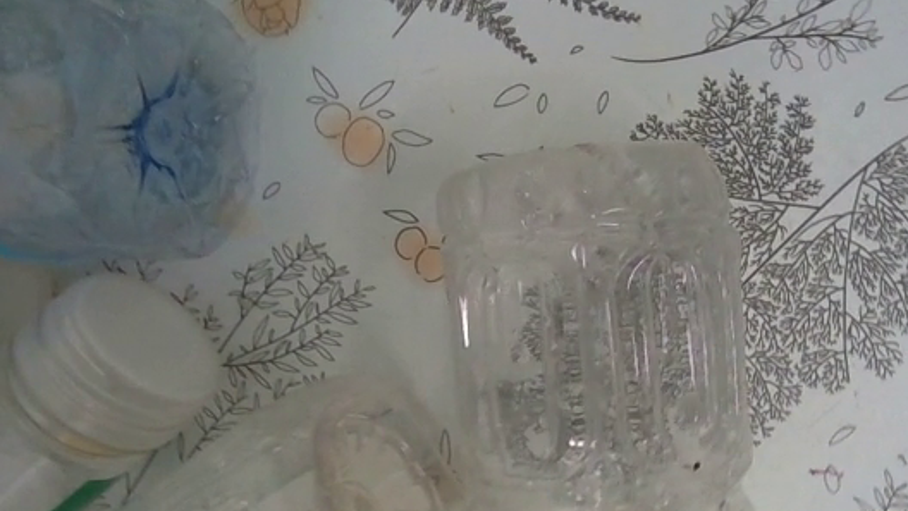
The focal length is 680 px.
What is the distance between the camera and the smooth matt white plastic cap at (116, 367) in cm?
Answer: About 14.4 cm.
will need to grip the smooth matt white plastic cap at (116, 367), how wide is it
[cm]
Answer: About 4.0 cm.
